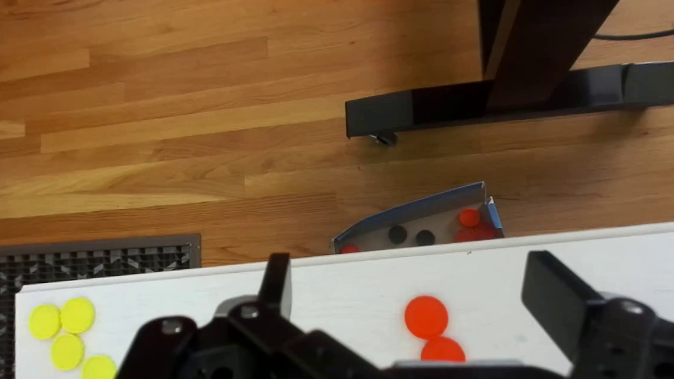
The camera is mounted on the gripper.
Does the orange circle @ (424, 309) measure less than 7 centimetres from side to side? True or false?
=> true
Along the viewing direction, how far away is the orange circle @ (424, 309)? Give it in cm. Digits only.
=> 32.1
Distance between the orange-red circle @ (469, 216) and the orange circle @ (424, 309) please
Give it in cm. Digits only.
=> 40.7
i need the depth for the orange-red circle @ (469, 216)
Give it in cm. Digits only.
=> 69.2
